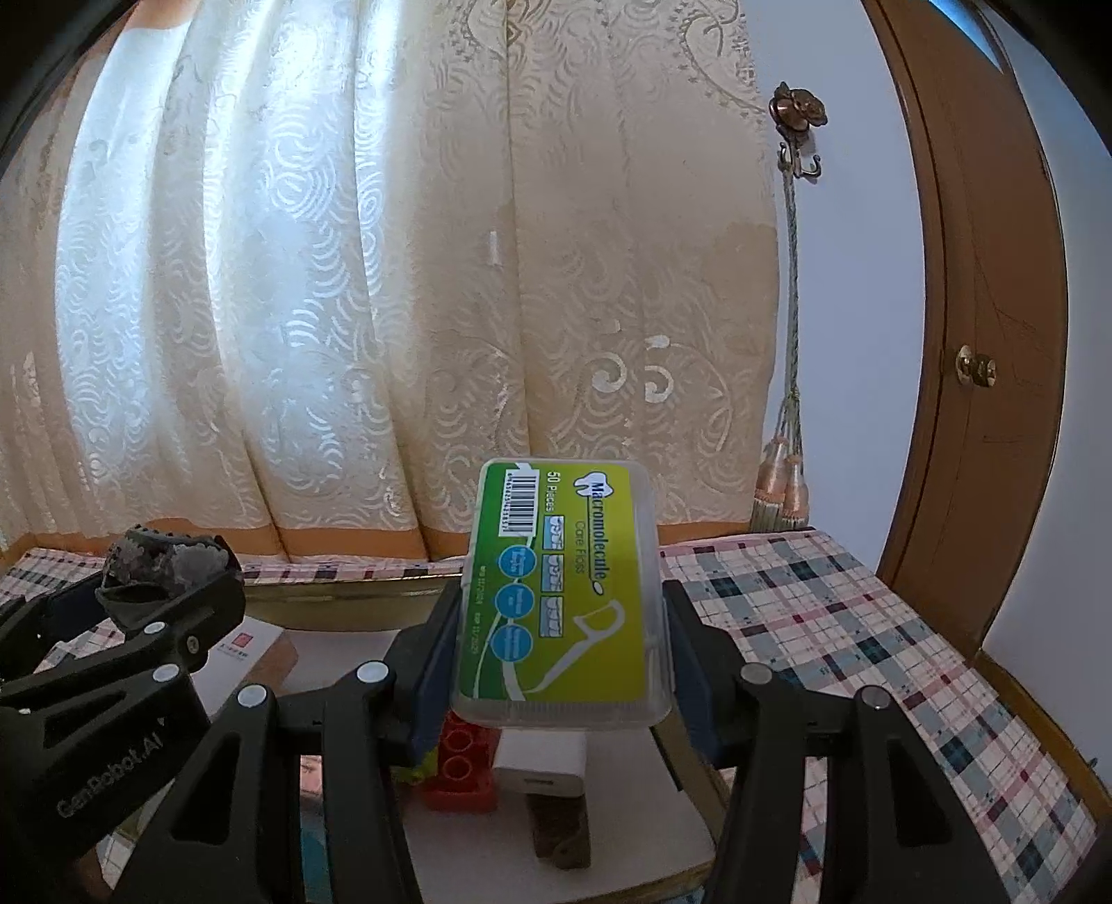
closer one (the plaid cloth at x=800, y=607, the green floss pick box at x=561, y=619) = the green floss pick box
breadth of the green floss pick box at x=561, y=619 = 1.9 in
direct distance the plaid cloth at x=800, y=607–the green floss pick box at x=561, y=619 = 10.6 in
